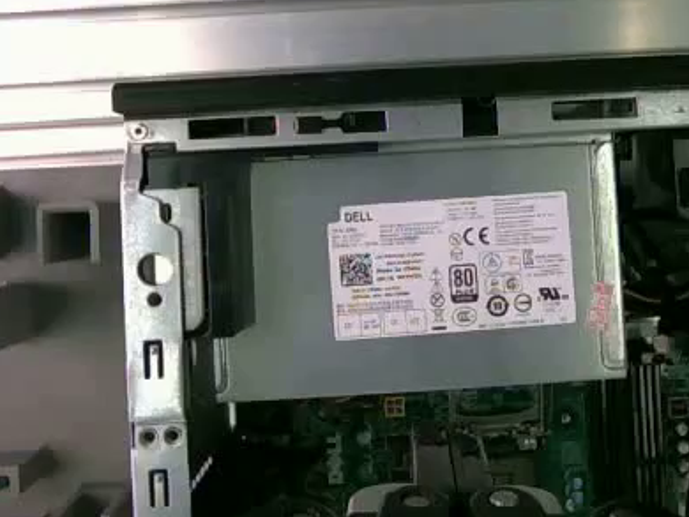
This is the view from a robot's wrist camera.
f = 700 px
Would the white sticker at x=467, y=263 go between two walls 2 cm apart?
No.

In this picture, how far from the camera is the white sticker at x=467, y=263, in cm? Just the number.
22.3

Before I go further, how long is the white sticker at x=467, y=263, in cm? Just the number.
7.6

